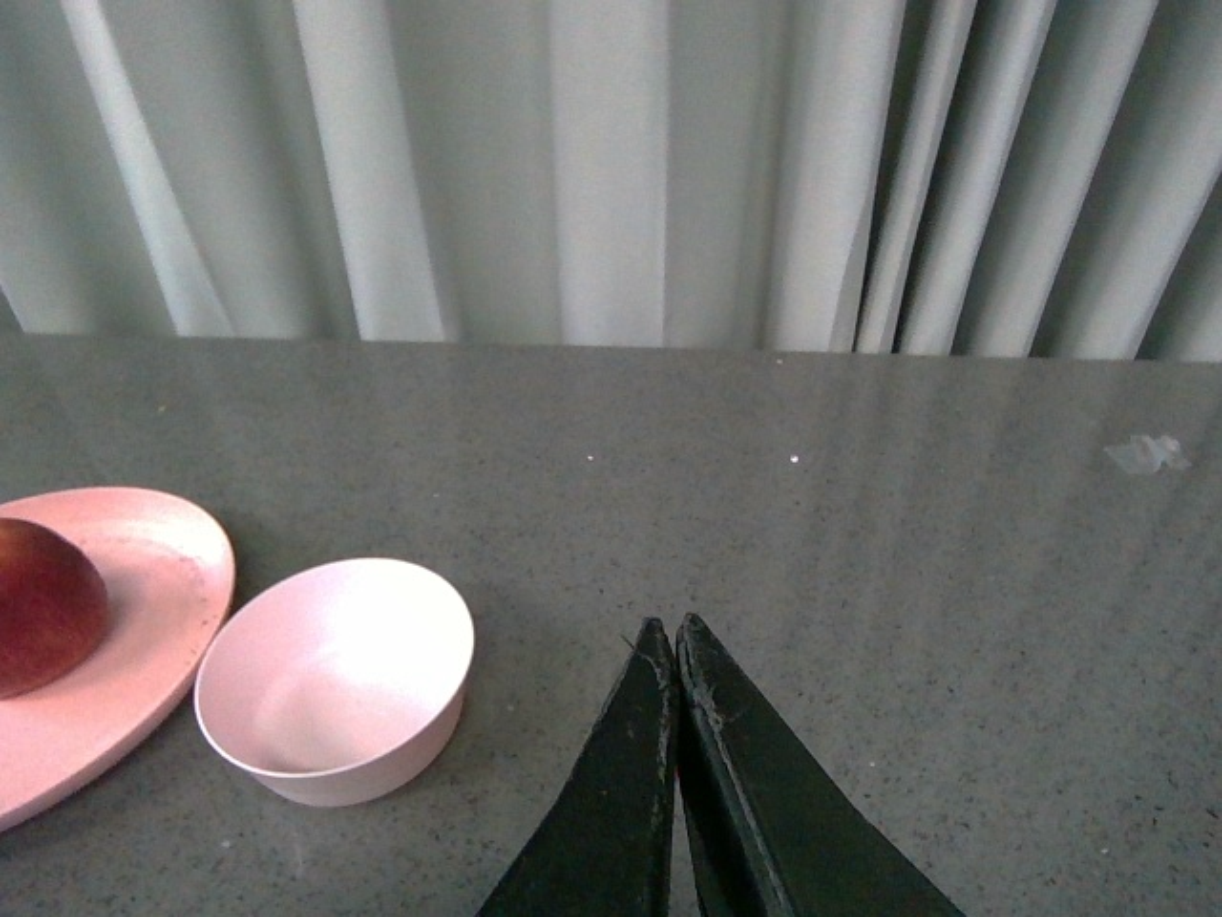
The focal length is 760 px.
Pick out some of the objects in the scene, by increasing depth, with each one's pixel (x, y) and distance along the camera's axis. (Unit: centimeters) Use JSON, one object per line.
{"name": "red apple", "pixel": [54, 610], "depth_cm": 35.8}
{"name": "pink bowl", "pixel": [338, 682], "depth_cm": 37.3}
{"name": "pink plate", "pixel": [167, 566], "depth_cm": 43.7}
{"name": "white curtain", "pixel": [913, 176], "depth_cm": 56.1}

